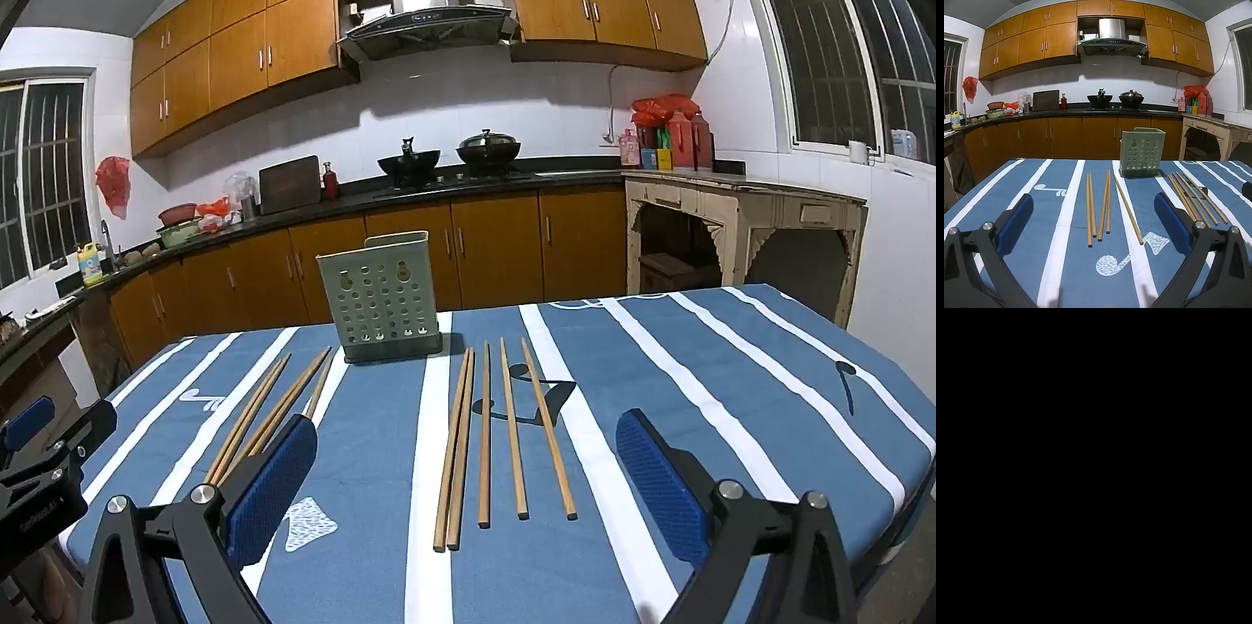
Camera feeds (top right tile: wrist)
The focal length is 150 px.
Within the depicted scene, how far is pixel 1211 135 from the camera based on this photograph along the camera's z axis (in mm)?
1415

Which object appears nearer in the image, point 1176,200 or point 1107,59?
point 1176,200

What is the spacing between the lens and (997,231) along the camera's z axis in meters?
0.061

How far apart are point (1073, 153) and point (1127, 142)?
1.302m

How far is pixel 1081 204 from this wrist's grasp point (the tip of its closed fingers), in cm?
20.8

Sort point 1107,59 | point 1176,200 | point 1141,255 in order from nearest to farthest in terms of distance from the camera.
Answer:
point 1141,255
point 1176,200
point 1107,59

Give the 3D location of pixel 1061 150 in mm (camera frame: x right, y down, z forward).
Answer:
(-428, -40, 1645)

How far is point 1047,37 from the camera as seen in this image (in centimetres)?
135.6

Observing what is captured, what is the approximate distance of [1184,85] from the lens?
1.839m

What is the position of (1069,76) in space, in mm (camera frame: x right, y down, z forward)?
(-414, -1123, 1879)

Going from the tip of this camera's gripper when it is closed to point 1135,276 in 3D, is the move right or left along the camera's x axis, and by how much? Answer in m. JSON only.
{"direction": "right", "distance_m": 0.059}

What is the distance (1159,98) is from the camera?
6.361 feet

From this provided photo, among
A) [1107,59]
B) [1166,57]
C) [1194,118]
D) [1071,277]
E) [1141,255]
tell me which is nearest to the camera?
[1071,277]

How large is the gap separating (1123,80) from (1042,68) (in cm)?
123.3

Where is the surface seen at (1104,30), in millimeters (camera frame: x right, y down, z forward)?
(95, -1594, 1378)

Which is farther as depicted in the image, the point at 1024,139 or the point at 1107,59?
the point at 1107,59

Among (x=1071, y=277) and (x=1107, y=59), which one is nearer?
(x=1071, y=277)

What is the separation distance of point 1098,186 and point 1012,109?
84.15 inches

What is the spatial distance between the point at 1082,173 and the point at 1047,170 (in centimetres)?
12.6

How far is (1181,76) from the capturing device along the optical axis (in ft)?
5.913

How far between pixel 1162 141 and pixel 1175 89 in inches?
79.96

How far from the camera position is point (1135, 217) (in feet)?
0.901

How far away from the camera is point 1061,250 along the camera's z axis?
196mm

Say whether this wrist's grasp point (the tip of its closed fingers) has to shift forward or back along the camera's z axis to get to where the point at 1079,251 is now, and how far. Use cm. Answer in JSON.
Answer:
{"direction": "forward", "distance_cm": 6.8}

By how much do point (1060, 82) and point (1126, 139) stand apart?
1919mm

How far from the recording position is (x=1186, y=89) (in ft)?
5.927

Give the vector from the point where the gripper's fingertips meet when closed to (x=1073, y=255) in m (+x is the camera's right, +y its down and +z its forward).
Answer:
(-0.035, 0.127, 0.059)
